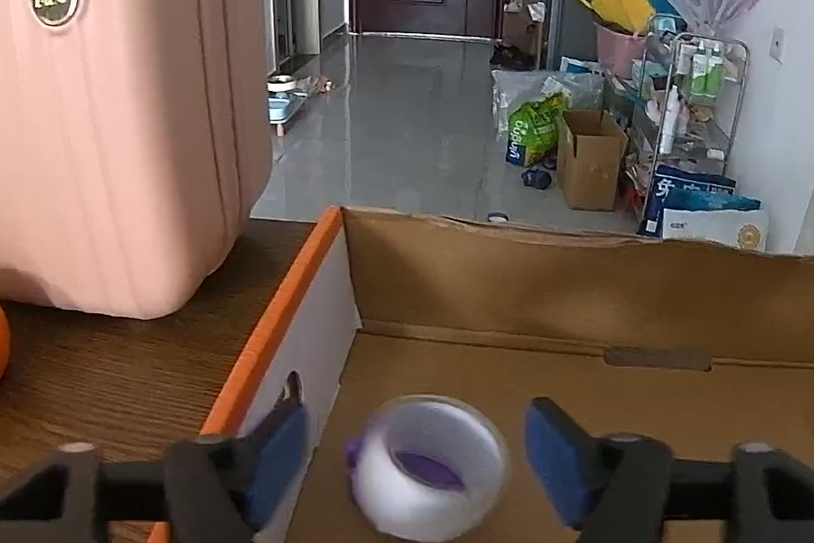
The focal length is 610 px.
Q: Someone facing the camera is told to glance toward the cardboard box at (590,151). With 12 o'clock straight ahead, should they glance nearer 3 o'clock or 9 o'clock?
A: 9 o'clock
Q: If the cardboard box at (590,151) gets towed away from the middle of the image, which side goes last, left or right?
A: left
